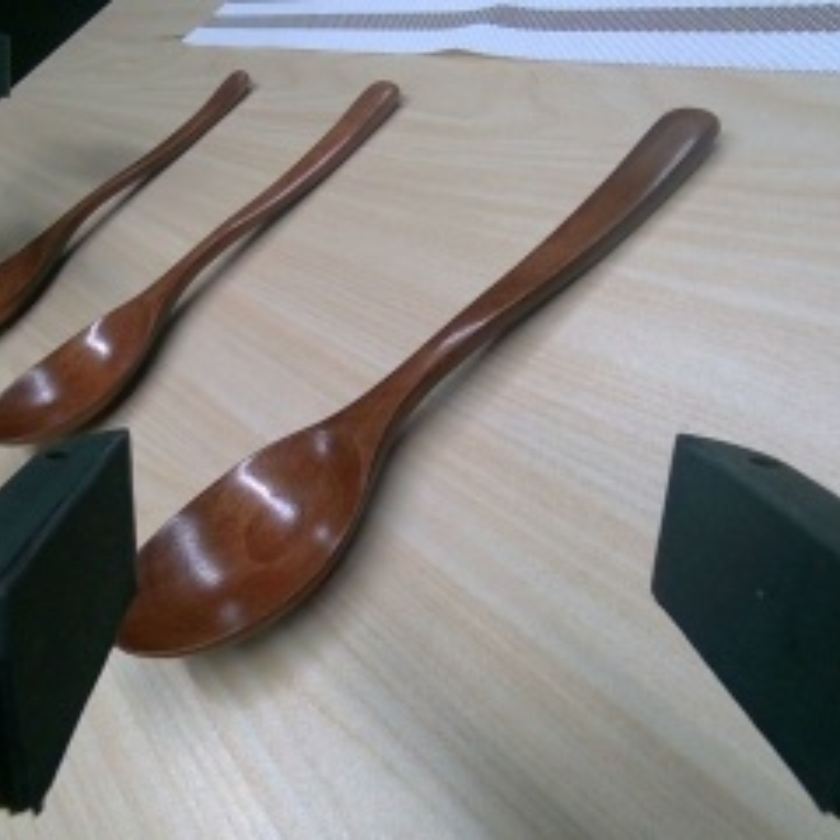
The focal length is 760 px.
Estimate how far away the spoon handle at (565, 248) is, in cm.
18.3
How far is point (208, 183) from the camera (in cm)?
30.7
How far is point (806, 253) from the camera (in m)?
0.154
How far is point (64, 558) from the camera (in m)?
0.075
